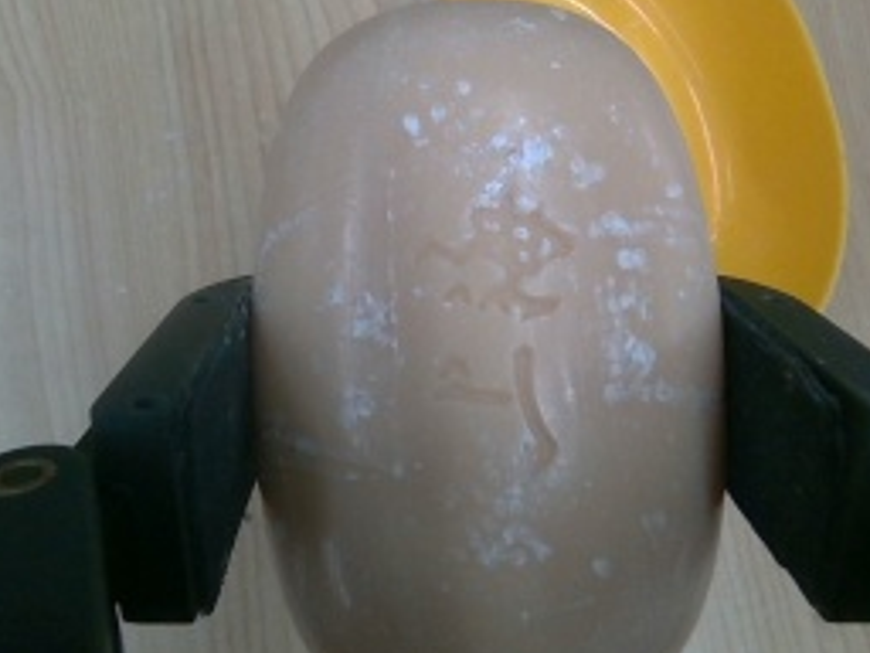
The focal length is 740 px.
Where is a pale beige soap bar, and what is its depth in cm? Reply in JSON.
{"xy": [487, 317], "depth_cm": 7.6}
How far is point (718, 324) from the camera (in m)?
0.088
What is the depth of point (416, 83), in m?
0.082
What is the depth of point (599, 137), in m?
0.082
